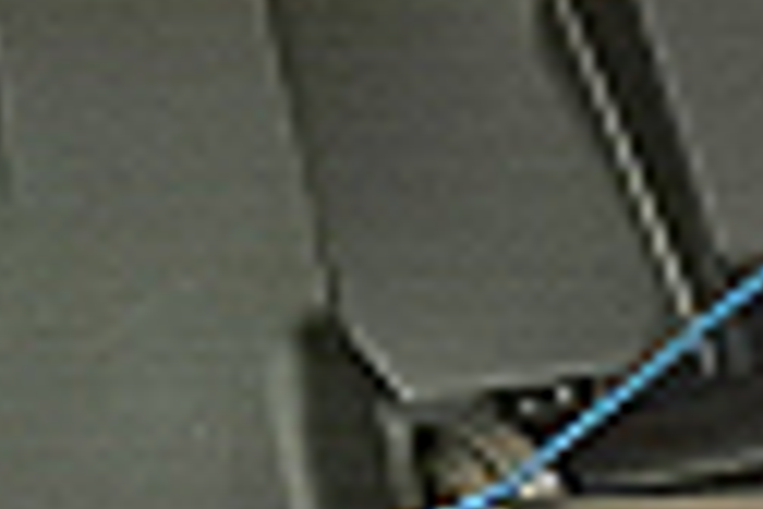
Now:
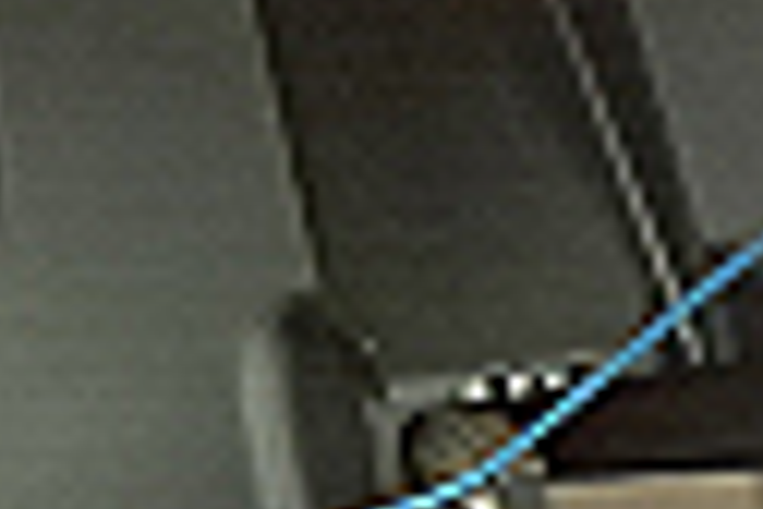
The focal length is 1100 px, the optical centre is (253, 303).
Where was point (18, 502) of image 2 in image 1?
out of view
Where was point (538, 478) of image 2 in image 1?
[556, 494]
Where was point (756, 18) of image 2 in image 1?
out of view
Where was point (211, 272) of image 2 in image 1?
[225, 284]
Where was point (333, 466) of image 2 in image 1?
[347, 478]
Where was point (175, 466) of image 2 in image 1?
[190, 478]
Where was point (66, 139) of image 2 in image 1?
[80, 151]
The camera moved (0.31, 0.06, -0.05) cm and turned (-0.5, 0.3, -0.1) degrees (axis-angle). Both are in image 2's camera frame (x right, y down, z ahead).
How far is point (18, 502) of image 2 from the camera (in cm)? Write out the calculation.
Same point in image 1: out of view, so can't triangulate
Estimated depth ~ 40.3 cm
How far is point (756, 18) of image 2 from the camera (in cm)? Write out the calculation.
Same point in image 1: out of view, so can't triangulate
Estimated depth ~ 56.3 cm
